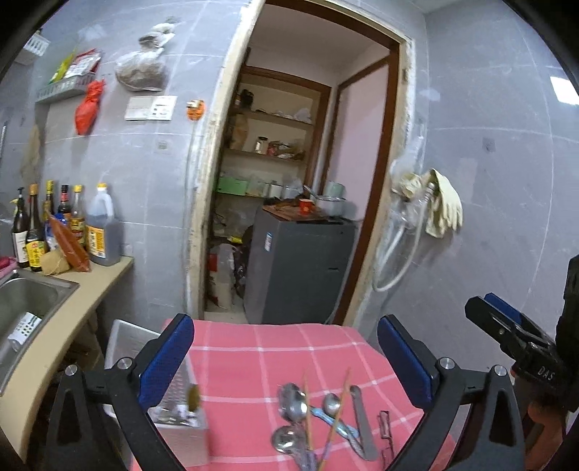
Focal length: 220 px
(1) Which one is less deep in the scene, the pink-checked desk at x=253, y=348 or the utensils at x=320, y=414? Use a full sentence.
Solution: The nearer to the camera, of the pink-checked desk at x=253, y=348 and the utensils at x=320, y=414, is the utensils.
(2) Point x=415, y=155 is how far from the camera? Tell me briefly.
Solution: The camera sees point x=415, y=155 at a depth of 28.1 inches.
(3) For this image, determine the depth of point x=325, y=73. Tell me briefly.
Solution: Measured from the camera, point x=325, y=73 is 62.0 inches away.
(4) Range to point x=170, y=180? Tell me briefly.
Solution: In camera coordinates, point x=170, y=180 has a depth of 23.3 inches.
(5) Given 13 inches, is point x=463, y=215 nearer the camera than that?
Solution: No.
(6) Is point x=240, y=317 or is point x=274, y=258 the farther one from the camera? Use a full sentence.
Solution: Checking point x=240, y=317 against point x=274, y=258, the farther from the camera turns out to be point x=240, y=317.
(7) Compute the depth of point x=228, y=298 in camera coordinates. Tell me briefly.
Solution: The depth at point x=228, y=298 is 67.4 inches.
(8) Now find how far point x=274, y=258 is from point x=170, y=180. Tell me briefly.
Solution: As the crow flies, point x=170, y=180 to point x=274, y=258 is 26.5 inches.
